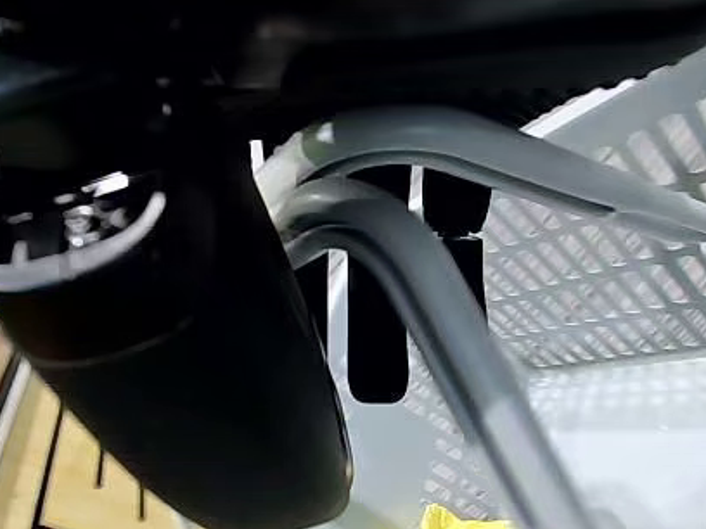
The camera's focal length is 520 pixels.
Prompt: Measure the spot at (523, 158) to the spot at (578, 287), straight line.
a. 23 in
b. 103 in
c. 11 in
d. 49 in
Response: c. 11 in

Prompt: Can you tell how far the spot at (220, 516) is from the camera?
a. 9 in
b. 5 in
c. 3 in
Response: c. 3 in

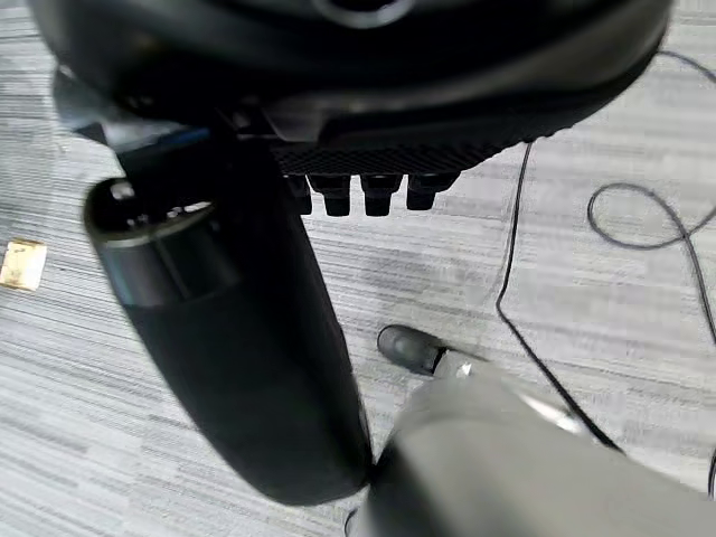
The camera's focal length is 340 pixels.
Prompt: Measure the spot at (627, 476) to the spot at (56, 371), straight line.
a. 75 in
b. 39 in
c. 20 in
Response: b. 39 in

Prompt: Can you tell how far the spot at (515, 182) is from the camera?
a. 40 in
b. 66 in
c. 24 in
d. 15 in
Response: c. 24 in

